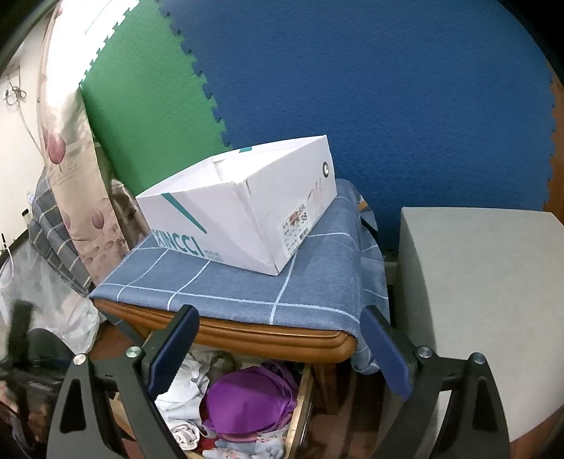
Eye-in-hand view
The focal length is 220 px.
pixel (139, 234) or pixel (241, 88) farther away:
pixel (139, 234)
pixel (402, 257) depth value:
358 mm
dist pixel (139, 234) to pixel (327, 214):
851 mm
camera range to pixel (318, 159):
304 mm
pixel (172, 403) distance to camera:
297 mm
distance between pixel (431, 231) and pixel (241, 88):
510 mm
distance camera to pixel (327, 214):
335 mm
